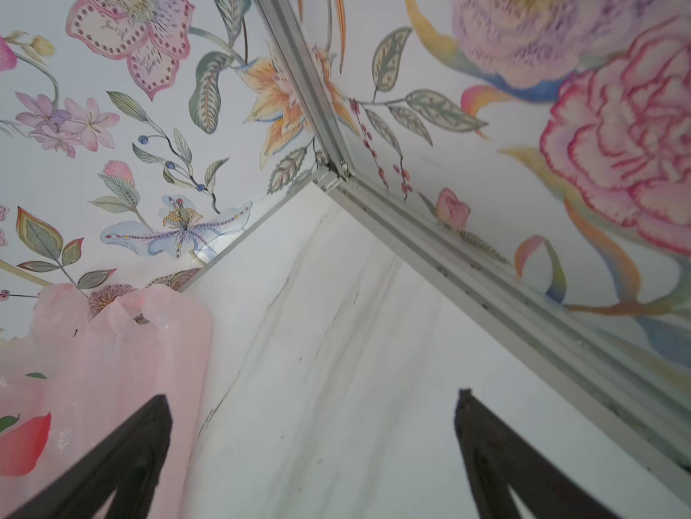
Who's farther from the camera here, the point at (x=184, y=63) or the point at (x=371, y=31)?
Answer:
point at (x=184, y=63)
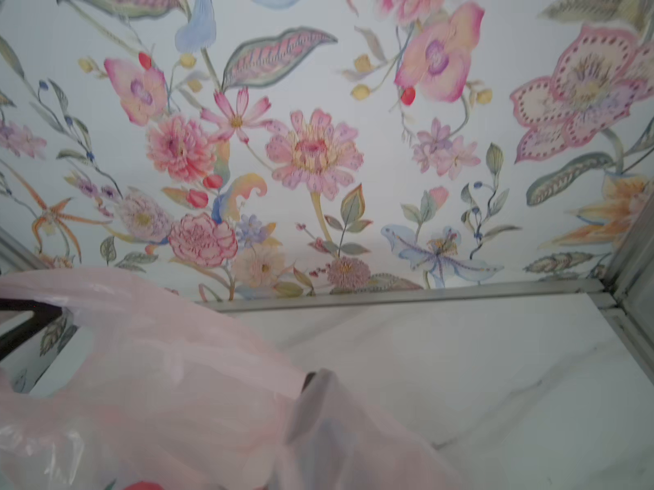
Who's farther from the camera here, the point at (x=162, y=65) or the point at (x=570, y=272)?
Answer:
point at (x=570, y=272)
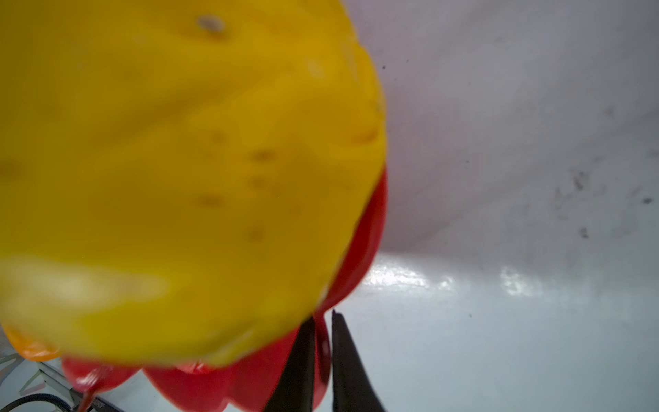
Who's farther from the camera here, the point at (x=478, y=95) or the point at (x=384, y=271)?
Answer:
point at (x=384, y=271)
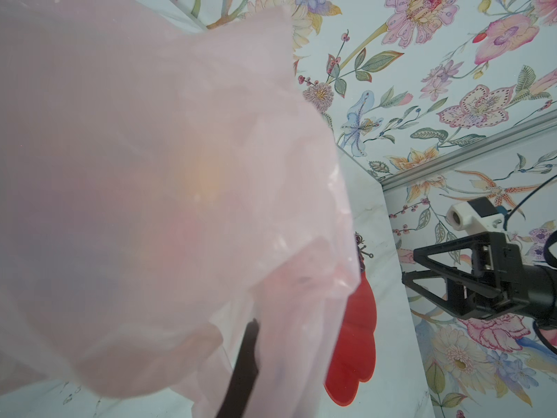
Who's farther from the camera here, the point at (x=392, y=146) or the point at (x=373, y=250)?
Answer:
point at (x=392, y=146)
